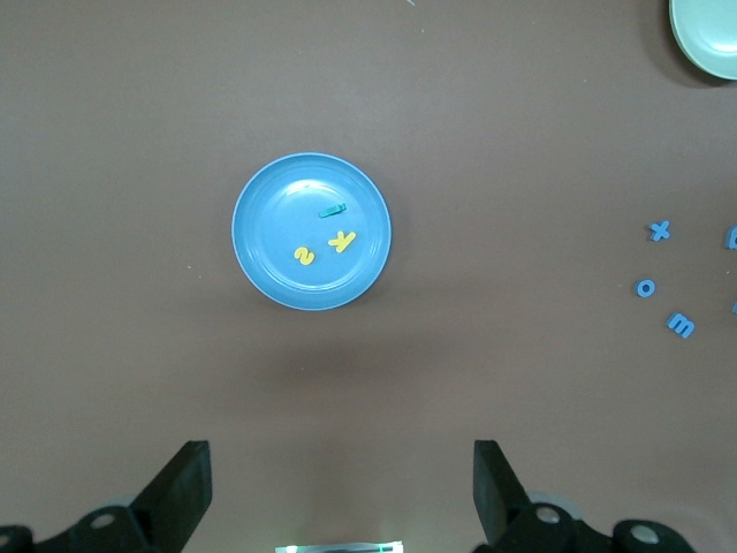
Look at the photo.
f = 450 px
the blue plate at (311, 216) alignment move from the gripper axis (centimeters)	6.7 to the left and 11.0 up
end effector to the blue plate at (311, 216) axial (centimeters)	41.5
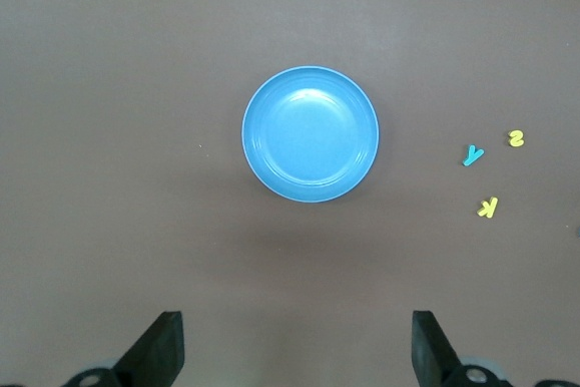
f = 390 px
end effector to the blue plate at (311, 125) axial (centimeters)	42.0
